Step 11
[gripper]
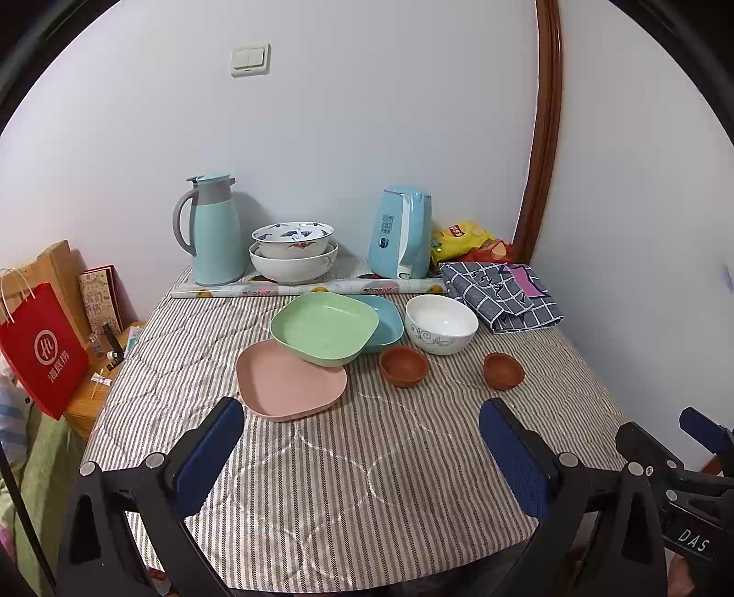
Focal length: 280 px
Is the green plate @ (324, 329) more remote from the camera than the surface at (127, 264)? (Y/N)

N

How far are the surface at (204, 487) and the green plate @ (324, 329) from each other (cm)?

35.7 centimeters

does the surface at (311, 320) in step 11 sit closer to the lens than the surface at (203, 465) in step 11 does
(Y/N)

N

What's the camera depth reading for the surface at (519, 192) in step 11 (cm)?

70.3 centimeters

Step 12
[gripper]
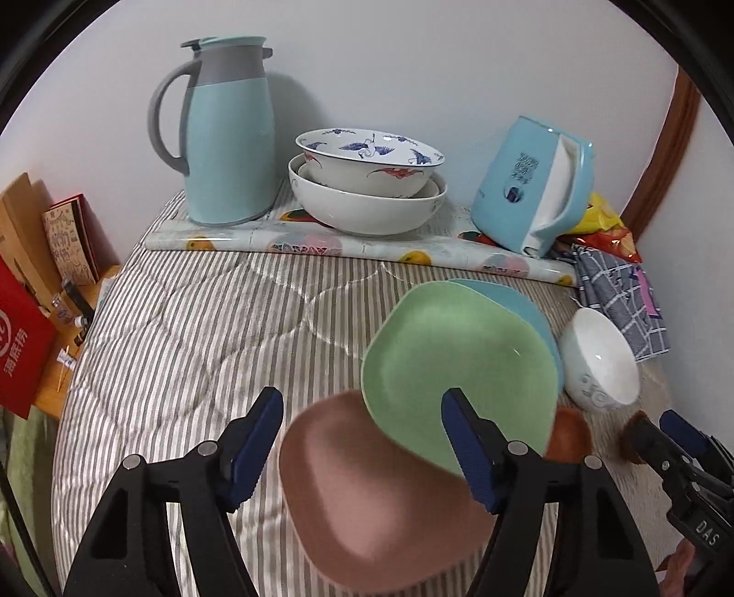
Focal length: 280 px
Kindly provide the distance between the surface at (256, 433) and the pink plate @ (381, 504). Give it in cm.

13.5 centimeters

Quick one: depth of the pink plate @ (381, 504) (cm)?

16.5 centimeters

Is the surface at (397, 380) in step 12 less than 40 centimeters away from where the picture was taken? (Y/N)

Y

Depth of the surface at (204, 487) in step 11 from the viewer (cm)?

7.0 centimeters

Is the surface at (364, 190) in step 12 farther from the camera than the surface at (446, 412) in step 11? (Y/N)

N

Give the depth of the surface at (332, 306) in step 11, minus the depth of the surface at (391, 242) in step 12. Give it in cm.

15.0 centimeters

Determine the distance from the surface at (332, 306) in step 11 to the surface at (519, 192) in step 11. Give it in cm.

68.9 centimeters

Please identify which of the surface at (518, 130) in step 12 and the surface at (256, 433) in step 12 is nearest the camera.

the surface at (256, 433) in step 12

